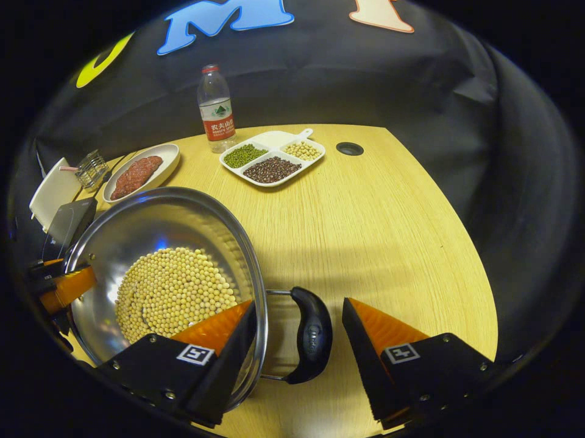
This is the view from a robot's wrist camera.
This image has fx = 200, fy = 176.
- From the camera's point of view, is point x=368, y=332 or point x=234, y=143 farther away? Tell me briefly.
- Looks like point x=234, y=143.
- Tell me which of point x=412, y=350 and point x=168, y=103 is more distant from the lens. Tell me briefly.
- Farther: point x=168, y=103
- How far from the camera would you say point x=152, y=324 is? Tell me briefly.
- Approximately 13.6 cm.
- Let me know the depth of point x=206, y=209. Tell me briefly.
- Roughly 16.6 cm.
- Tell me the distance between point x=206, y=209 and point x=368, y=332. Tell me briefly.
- Looks like 16.8 cm.
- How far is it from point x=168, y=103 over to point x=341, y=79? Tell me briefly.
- ~43.9 cm
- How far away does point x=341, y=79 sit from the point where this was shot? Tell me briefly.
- It's about 32.7 cm away.
